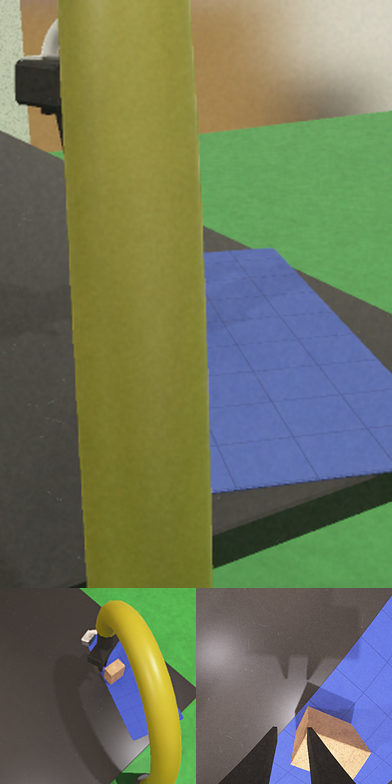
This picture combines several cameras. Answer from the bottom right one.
So how far away from us is the box at (333, 739) in this picture? Reply in plain English.
The distance between the lens and the box at (333, 739) is 14.4 centimeters.

What's the camera depth reading for the surface at (200, 754)? Reply in plain English.
The camera's distance to the surface at (200, 754) comes out to 25.8 centimeters.

Would the surface at (283, 680) be more than 10 centimeters from the camera in this shot?
Yes.

quick check: the surface at (280, 627) or the surface at (196, 764) closer to cam? Reply in plain English.
Looking at the surface at (280, 627) and the surface at (196, 764), the camera sits closer to the surface at (280, 627).

Judging from the image, how far is the surface at (196, 764) from the box at (333, 739)? Reply in plain English.
Straight-line distance, the surface at (196, 764) to the box at (333, 739): 27.9 centimeters.

Looking at this photo, what's the depth of the surface at (360, 670)? Reply in plain English.
In this image, the depth of the surface at (360, 670) is roughly 21.6 centimeters.

Camera distance of the surface at (247, 746)? Reply in plain English.
In camera coordinates, the surface at (247, 746) has a depth of 24.6 centimeters.

